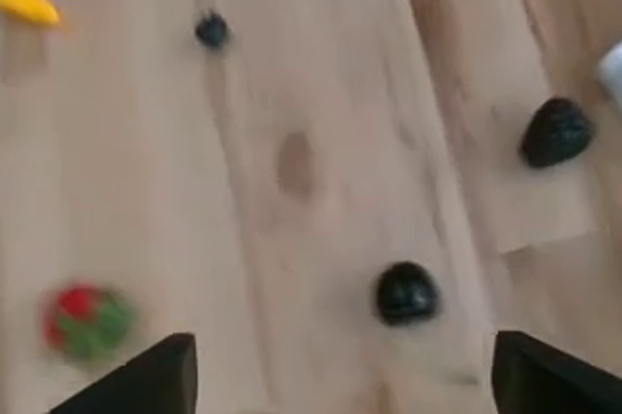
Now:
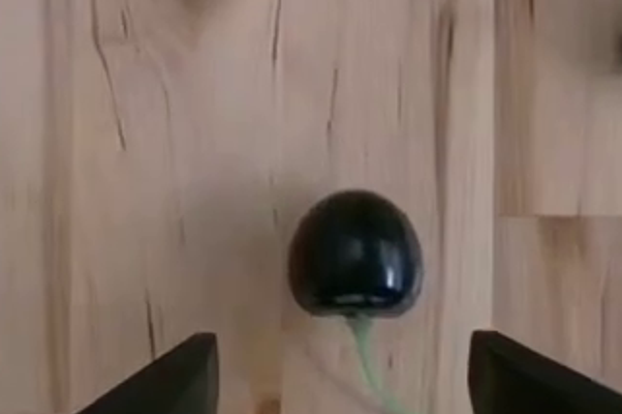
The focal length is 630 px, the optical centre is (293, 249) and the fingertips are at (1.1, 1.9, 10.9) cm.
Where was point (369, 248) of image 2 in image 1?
[407, 290]
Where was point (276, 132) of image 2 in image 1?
[356, 245]
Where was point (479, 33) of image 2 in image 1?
[448, 176]
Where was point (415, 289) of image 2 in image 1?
[439, 305]
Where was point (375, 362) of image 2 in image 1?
[431, 349]
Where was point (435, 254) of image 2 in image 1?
[449, 286]
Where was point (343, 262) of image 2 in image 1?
[395, 296]
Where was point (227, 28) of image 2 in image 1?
[322, 203]
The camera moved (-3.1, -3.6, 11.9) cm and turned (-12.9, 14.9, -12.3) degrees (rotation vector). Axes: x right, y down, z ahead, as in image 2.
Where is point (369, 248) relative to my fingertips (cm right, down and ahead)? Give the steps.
In image 1: (407, 290)
Lens distortion: small
With the camera's turn undone = (407, 290) rotated by (12.9, -14.9, 12.3) degrees = (247, 154)
Parallax in x = 247 - 369 = -122 px
Pixels from centre = 247 - 293 = -46 px
Depth = (focal length × move right - pixels from centre × move ahead) / parallax = (630 × (-3.1) - (-46) × 11.9) / (-122) = (-1953 - (-547.4)) / (-122) = -1405.6 / (-122) = 11.5 cm
Right of the camera = (x - centre x) × depth / focal length = (369 - 293) × 11.5 / 630 = 1.4 cm
Down from the camera = (y - centre y) × depth / focal length = (248 - 249) × 11.5 / 630 = 0.0 cm
From the fingertips = (right, down, depth) - fingertips = (1.4, 0.0, 11.5) - (1.1, 1.9, 10.9) = (0.3, -1.9, 0.6) cm
Between the fingers? maybe
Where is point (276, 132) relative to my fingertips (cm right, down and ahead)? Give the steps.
In image 1: (356, 245)
Lens distortion: small
With the camera's turn undone = (356, 245) rotated by (12.9, -14.9, 12.3) degrees = (206, 96)
Parallax in x = 206 - 276 = -70 px
Pixels from centre = 206 - 293 = -87 px
Depth = (focal length × move right - pixels from centre × move ahead) / parallax = (630 × (-3.1) - (-87) × 11.9) / (-70) = (-1953 - (-1035.3)) / (-70) = -917.7 / (-70) = 13.1 cm
Right of the camera = (x - centre x) × depth / focal length = (276 - 293) × 13.1 / 630 = -0.4 cm
Down from the camera = (y - centre y) × depth / focal length = (132 - 249) × 13.1 / 630 = -2.4 cm
From the fingertips = (right, down, depth) - fingertips = (-0.4, -2.4, 13.1) - (1.1, 1.9, 10.9) = (-1.5, -4.3, 2.2) cm
Between the fingers? no
